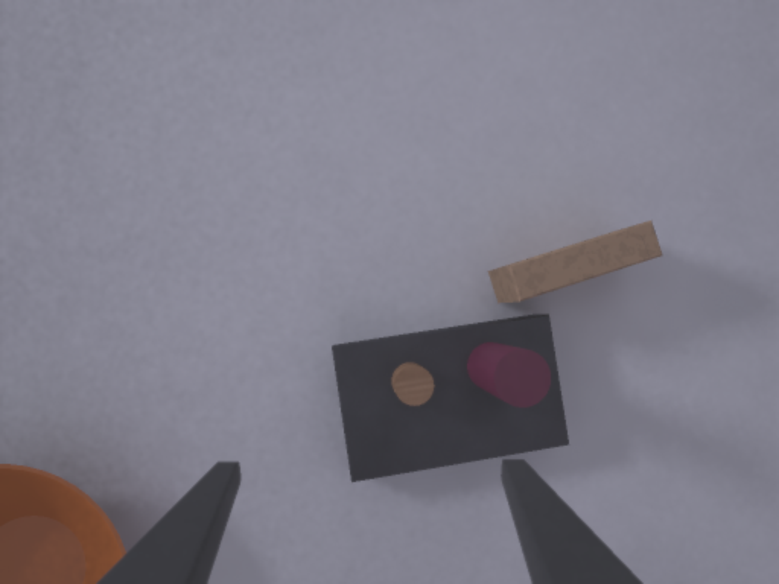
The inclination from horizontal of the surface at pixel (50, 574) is 0°.
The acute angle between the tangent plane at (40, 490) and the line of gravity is 48°.
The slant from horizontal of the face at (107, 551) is 43°.
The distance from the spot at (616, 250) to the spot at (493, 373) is 7 cm.
